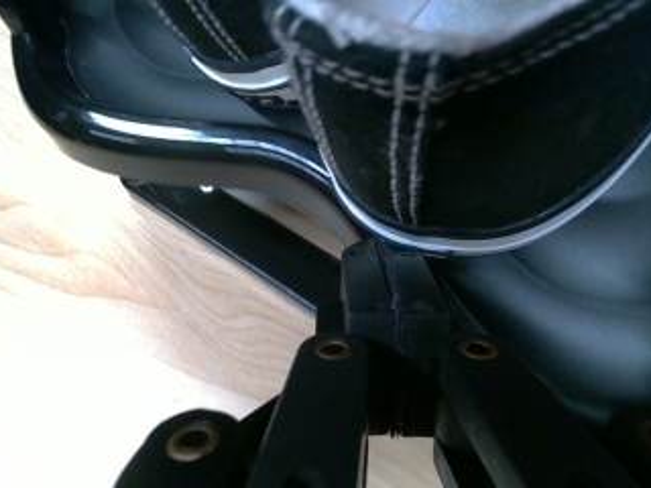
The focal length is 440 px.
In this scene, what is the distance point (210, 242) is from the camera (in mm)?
245

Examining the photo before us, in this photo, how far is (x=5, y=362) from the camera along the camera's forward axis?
225mm

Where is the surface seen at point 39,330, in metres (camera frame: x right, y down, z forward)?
(-0.146, 0.044, 0.231)

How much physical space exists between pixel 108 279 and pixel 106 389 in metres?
0.057

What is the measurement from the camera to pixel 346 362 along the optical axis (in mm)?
71

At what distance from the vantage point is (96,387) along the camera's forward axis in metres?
0.218

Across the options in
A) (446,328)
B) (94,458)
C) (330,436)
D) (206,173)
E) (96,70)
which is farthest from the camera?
(94,458)

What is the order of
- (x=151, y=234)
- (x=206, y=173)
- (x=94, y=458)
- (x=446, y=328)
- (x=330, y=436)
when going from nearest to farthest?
(x=330, y=436)
(x=446, y=328)
(x=206, y=173)
(x=94, y=458)
(x=151, y=234)

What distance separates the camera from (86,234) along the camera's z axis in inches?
9.93

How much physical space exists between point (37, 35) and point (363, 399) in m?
0.177

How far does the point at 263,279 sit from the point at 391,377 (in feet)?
0.528

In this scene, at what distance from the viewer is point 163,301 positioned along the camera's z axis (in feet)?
0.770

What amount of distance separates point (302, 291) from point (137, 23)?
13.7cm

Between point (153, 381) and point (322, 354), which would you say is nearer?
point (322, 354)

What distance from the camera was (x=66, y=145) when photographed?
15.0 centimetres

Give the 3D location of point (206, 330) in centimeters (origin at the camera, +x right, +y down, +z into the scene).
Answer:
(-6.0, 4.4, 22.7)

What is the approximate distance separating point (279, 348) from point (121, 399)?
0.079 metres

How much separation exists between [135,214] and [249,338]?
0.100 m

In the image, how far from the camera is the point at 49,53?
0.164 meters

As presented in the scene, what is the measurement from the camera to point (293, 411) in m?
0.061

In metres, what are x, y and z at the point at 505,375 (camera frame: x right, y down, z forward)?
(0.028, 0.020, 0.066)

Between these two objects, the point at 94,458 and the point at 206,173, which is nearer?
the point at 206,173

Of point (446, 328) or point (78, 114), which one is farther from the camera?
point (78, 114)
